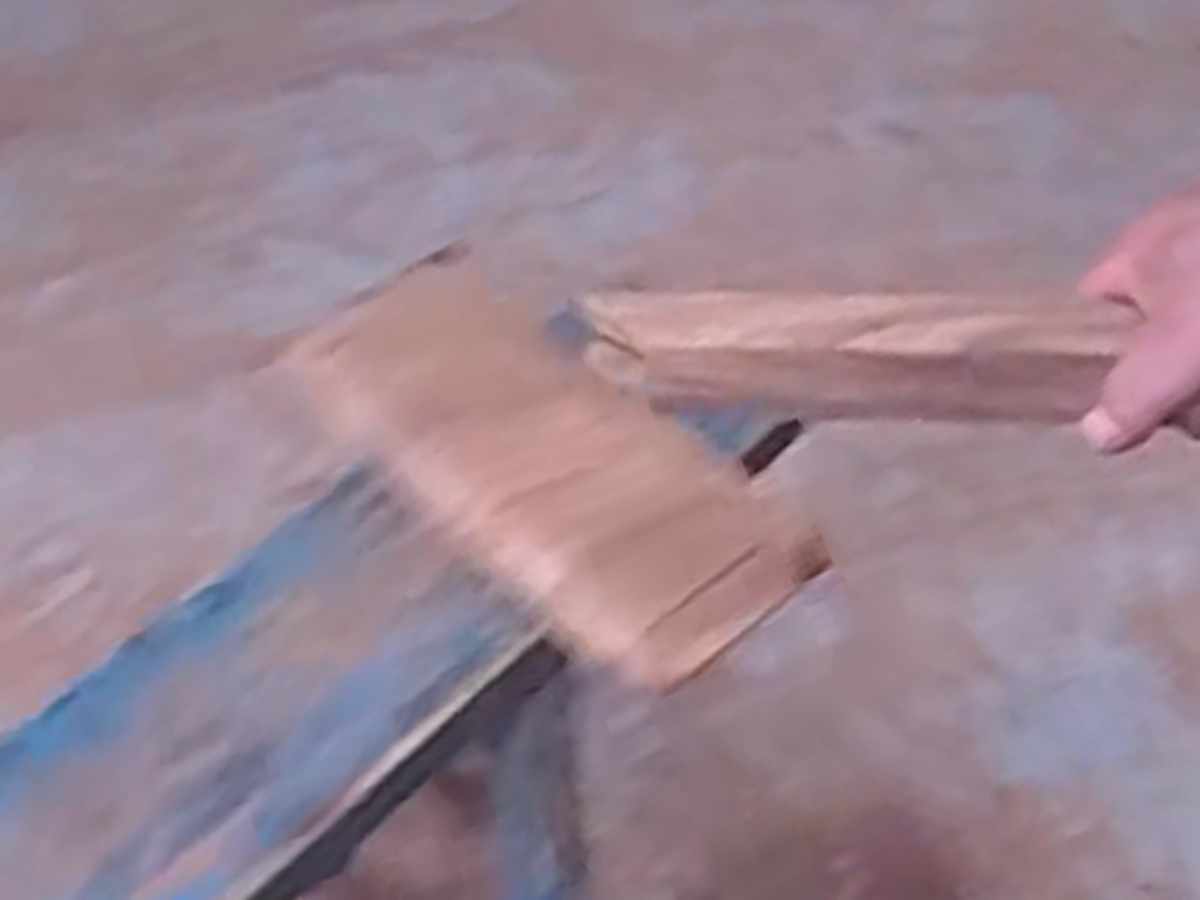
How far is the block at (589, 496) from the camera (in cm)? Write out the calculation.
Edges: (346, 304), (743, 636)
Real size ≈ 26.7 cm
Size in pixels = sqrt((743 - 346)^2 + (636 - 304)^2) = 518 px
Focal length ≈ 1790 px
Distance from the camera = focal length * real size / size in pixels = 1790 * 26.7 / 518 = 92.3 cm
